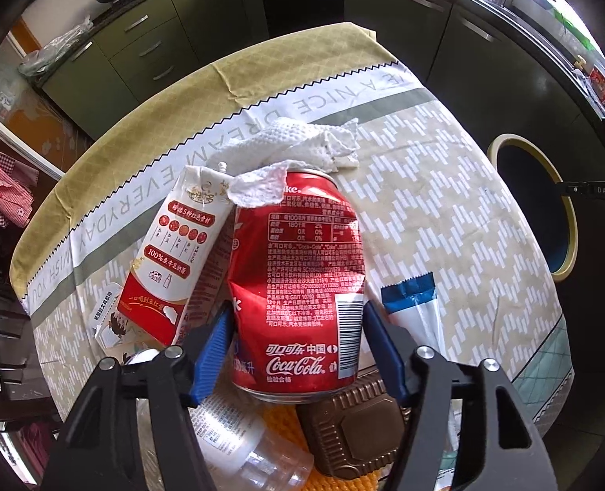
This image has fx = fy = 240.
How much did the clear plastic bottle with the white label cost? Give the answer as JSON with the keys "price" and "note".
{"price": null, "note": "The photo does not show what the bottle cost."}

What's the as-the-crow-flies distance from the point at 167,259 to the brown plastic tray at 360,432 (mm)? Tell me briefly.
Looks like 152 mm.

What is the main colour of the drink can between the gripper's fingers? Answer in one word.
Red

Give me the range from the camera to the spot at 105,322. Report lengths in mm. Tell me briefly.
Approximately 144 mm.

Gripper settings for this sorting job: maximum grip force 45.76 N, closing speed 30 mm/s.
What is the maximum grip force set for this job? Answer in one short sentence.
The maximum grip force is set to 45.76 N.

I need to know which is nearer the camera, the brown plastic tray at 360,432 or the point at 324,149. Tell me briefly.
The brown plastic tray at 360,432 is closer.

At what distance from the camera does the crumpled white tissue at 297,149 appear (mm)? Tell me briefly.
Somewhere near 145 mm.

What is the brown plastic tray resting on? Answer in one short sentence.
The brown plastic tray is resting on an orange mesh.

